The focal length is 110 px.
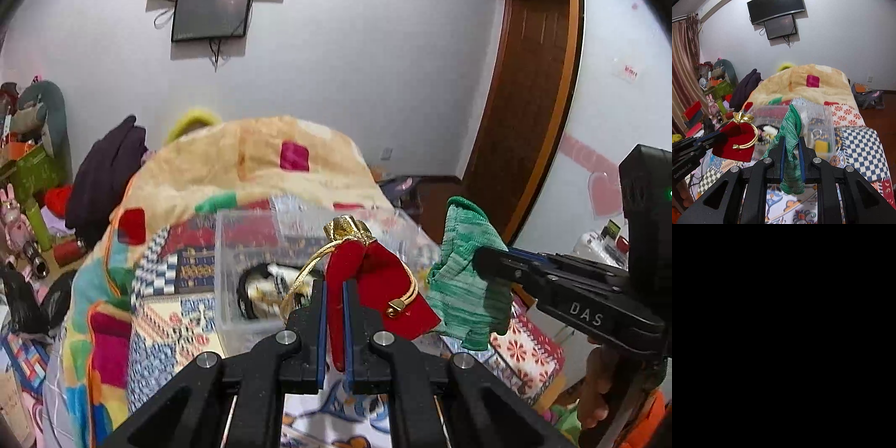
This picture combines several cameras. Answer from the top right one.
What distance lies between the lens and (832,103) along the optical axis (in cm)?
51.0

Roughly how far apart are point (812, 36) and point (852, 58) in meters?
0.632

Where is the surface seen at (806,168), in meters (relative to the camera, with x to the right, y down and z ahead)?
(0.016, 0.042, 0.070)

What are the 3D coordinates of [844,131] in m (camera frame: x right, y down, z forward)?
(0.187, 0.060, 0.291)

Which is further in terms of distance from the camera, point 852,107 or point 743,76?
point 743,76

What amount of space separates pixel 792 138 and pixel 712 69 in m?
2.157

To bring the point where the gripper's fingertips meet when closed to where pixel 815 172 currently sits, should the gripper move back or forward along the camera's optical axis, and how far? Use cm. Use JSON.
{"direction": "back", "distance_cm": 6.1}

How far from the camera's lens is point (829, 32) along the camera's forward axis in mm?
995

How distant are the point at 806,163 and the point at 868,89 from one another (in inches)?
55.78

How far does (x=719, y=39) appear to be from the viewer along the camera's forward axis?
129.2 cm

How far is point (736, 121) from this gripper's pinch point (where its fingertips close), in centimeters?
10.1

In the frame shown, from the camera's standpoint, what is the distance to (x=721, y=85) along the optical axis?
4.793 ft

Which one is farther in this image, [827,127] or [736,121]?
[827,127]

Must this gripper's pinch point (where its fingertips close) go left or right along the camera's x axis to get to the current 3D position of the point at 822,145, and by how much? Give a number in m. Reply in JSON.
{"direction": "right", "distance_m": 0.068}

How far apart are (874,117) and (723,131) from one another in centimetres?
141.9

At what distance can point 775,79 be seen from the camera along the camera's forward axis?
0.753 meters

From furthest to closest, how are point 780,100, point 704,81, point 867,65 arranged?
point 704,81 > point 867,65 > point 780,100

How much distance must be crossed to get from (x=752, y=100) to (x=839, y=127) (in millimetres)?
583

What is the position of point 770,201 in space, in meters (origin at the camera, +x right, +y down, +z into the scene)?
(-0.034, 0.194, 0.169)

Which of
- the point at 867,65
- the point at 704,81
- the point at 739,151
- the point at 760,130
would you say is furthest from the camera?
the point at 704,81

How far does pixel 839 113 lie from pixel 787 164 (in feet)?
1.395

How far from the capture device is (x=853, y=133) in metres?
0.275

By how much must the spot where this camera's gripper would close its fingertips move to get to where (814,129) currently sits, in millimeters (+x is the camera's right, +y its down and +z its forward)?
(85, 14, 185)

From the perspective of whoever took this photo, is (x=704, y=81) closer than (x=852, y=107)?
No

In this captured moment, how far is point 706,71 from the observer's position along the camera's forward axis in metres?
1.493

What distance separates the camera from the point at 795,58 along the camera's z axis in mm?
1343

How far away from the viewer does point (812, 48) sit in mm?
1203
